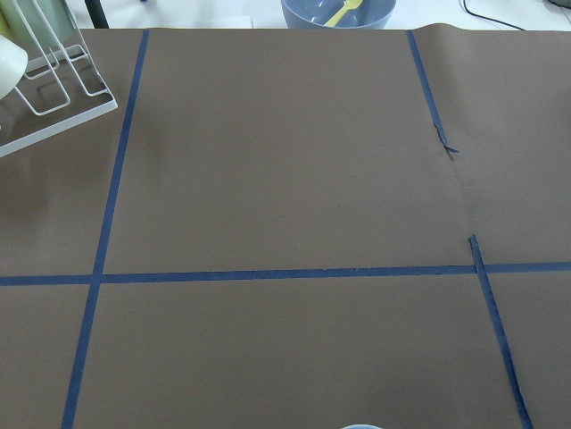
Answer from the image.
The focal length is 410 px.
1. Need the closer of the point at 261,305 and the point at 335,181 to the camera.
The point at 261,305.
